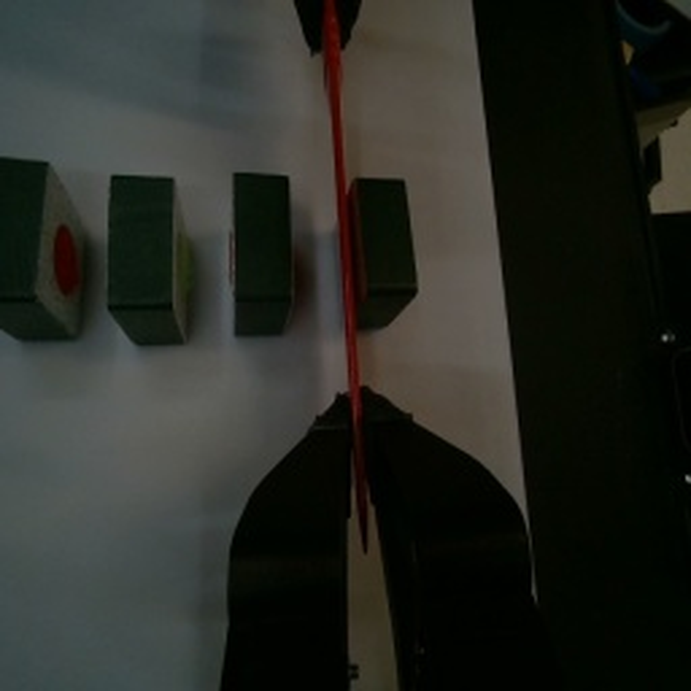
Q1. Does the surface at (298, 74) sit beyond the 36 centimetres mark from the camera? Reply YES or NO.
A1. NO

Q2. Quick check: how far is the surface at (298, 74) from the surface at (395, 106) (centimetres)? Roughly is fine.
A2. Around 4 centimetres.

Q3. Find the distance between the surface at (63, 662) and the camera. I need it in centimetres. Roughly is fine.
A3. I'd estimate 13 centimetres.

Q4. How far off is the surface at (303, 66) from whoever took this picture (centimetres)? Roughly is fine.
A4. About 18 centimetres from the camera.

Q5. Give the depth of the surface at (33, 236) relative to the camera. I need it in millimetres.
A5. About 119 millimetres.

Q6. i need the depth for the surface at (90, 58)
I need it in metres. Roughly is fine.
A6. Approximately 0.17 metres.

